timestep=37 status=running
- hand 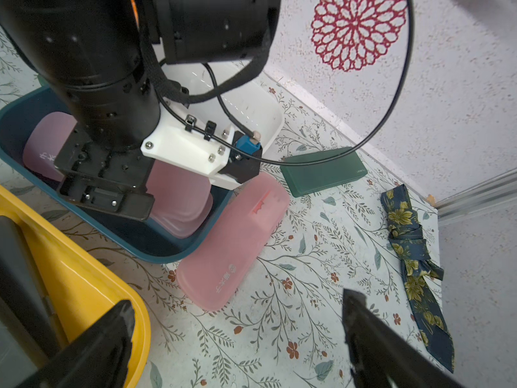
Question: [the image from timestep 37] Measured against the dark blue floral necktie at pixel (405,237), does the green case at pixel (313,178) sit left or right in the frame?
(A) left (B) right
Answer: A

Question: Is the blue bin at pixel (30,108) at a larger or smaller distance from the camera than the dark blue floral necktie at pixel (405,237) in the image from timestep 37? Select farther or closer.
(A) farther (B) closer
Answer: B

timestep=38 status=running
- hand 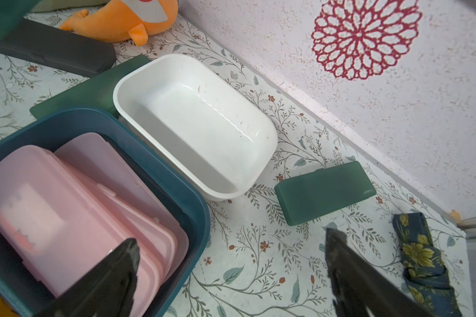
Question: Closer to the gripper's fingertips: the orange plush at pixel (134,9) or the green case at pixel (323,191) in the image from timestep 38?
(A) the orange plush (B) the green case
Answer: B

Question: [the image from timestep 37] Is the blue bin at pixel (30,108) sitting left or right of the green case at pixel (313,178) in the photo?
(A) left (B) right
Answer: A

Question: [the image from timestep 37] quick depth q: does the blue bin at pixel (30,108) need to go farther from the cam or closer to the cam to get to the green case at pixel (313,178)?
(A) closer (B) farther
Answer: B

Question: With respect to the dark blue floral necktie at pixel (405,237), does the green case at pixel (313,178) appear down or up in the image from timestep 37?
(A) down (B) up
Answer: B

